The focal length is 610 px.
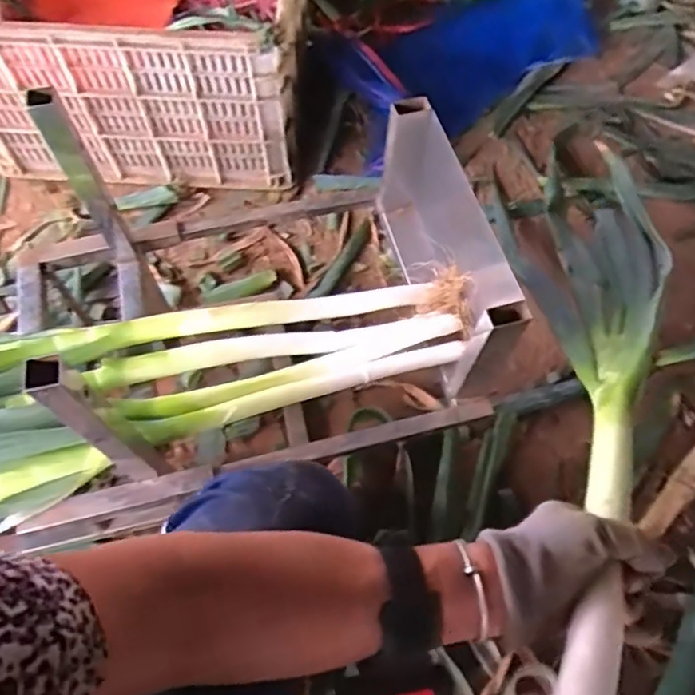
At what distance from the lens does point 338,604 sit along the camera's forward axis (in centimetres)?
32.8

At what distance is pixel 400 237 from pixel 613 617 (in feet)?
1.80

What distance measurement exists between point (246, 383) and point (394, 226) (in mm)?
302

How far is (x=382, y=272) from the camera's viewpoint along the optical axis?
0.94m

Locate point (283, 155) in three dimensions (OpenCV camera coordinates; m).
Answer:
(-0.101, -0.304, 0.960)

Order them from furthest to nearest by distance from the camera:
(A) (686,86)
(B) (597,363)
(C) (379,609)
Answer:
(A) (686,86) > (B) (597,363) > (C) (379,609)

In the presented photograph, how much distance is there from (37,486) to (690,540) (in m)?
0.75

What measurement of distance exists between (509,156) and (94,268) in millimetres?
698

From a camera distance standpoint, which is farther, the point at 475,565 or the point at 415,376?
the point at 415,376

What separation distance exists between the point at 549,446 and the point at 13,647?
0.72m

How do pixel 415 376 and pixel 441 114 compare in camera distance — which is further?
pixel 441 114

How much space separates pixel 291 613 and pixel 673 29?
1289 millimetres

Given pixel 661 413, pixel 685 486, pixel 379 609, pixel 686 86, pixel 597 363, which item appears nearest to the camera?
pixel 379 609

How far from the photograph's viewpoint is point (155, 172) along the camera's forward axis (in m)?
1.01

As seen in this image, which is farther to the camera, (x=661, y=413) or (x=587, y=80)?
(x=587, y=80)

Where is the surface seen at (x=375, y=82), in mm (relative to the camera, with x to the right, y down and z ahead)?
(46, -436, 995)

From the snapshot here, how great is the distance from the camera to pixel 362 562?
346mm

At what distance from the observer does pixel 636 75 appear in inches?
43.81

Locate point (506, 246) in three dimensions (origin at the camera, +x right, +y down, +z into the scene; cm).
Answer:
(25.3, -16.0, 96.1)

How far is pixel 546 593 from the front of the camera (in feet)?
1.18

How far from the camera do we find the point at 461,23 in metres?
1.15

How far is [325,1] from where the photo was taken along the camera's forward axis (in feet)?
3.85

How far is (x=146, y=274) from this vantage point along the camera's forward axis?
75.7cm
